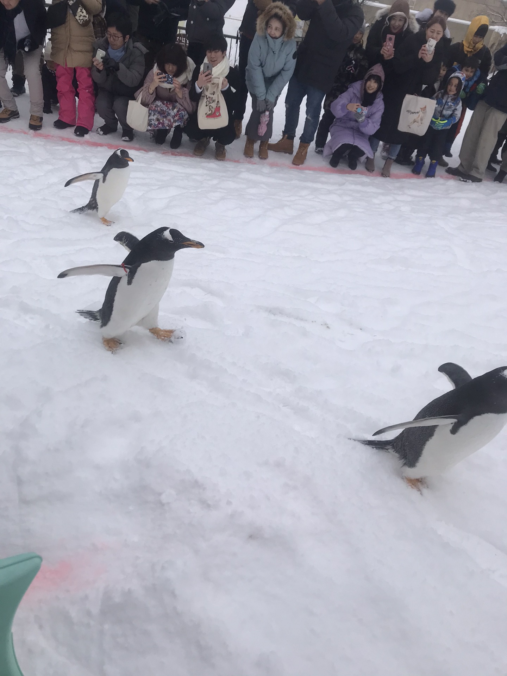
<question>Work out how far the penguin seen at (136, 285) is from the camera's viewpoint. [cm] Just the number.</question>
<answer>287</answer>
